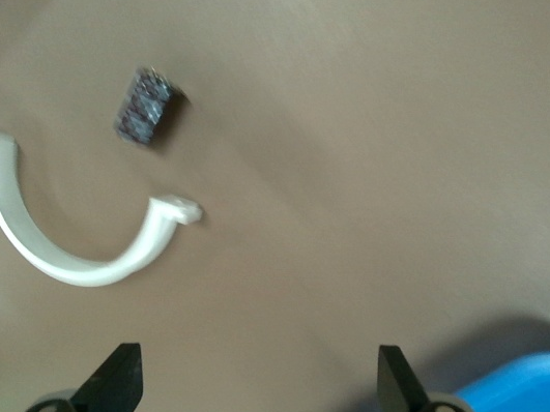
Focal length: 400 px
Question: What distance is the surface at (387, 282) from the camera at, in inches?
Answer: Approximately 10.9 inches

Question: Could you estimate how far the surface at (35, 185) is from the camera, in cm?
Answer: Approximately 34.1 centimetres

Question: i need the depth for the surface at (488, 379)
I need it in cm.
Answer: Approximately 24.1 centimetres

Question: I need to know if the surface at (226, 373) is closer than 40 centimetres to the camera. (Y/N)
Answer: Y

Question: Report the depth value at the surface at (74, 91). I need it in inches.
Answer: Approximately 12.5 inches

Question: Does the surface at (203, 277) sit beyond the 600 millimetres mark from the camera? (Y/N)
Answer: N

